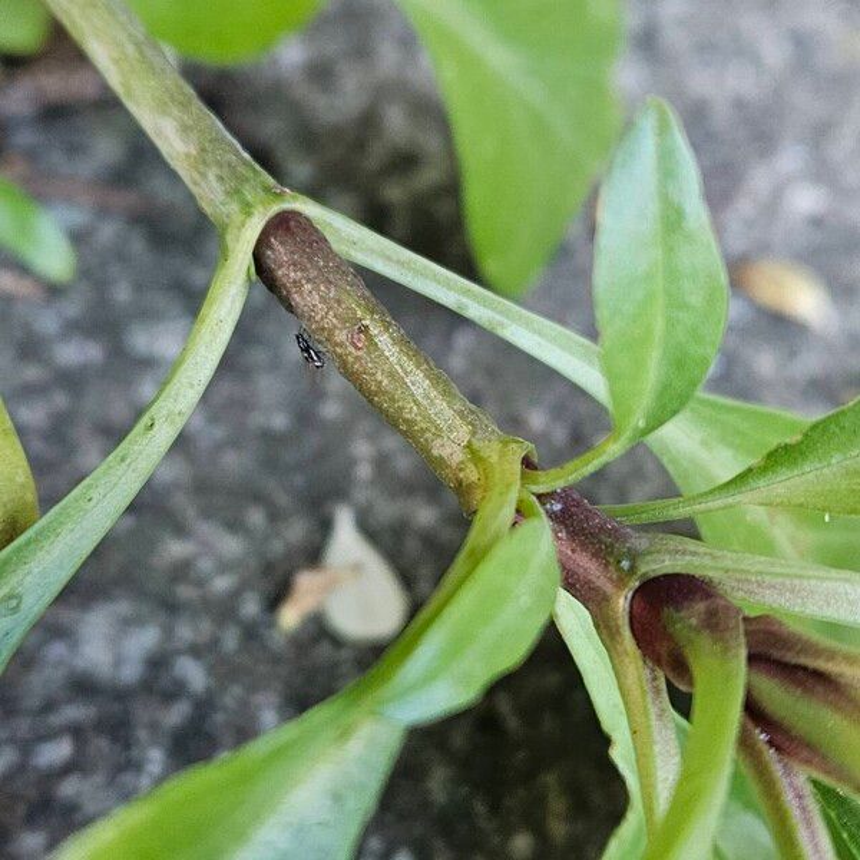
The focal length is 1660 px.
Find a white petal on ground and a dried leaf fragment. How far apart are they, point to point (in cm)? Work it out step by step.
White petal on ground: at (363, 589), depth ≈ 17.5 cm
Dried leaf fragment: at (308, 594), depth ≈ 17.3 cm
Difference across the image ≈ 0.6 cm
Depth difference = 17.5 - 17.3 = 0.2 cm
Distance = √(difference across the image² + depth difference²) = √(0.6² + 0.2²) = 0.6 cm
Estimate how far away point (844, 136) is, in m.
0.229
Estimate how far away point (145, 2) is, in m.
0.160
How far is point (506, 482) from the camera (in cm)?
10.7
